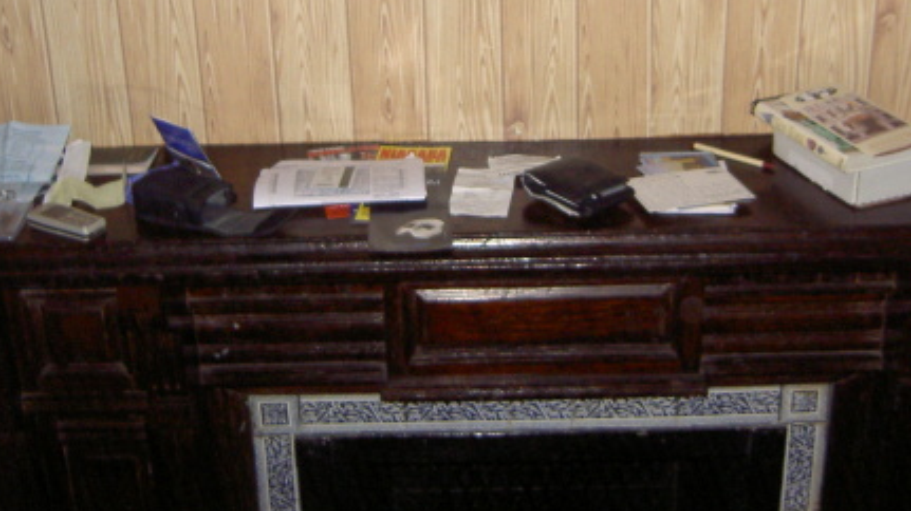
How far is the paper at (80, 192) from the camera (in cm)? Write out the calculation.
Edge pixels: (44, 195), (126, 194)
Physical size ≈ 10.7 cm
Size in the image = √((126 − 44)² + (195 − 194)²) = 82 px
Focal length ≈ 1330 px
Distance = focal length × physical size / size in the image = 1330 × 10.7 / 82 = 173.5 cm
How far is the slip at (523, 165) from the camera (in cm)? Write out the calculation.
Edge pixels: (488, 157), (560, 157)
Physical size ≈ 10.0 cm
Size in the image = 560 − 488 = 72 px
Distance = focal length × physical size / size in the image = 1330 × 10.0 / 72 = 184.7 cm
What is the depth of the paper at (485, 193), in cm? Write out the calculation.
Edge pixels: (450, 193), (513, 193)
Physical size ≈ 8.3 cm
Size in the image = 513 − 450 = 63 px
Distance = focal length × physical size / size in the image = 1330 × 8.3 / 63 = 175.2 cm
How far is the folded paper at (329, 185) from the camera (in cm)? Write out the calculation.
Edge pixels: (253, 186), (426, 180)
Physical size ≈ 22.9 cm
Size in the image = √((426 − 253)² + (186 − 180)²) = 173 px
Distance = focal length × physical size / size in the image = 1330 × 22.9 / 173 = 176.1 cm
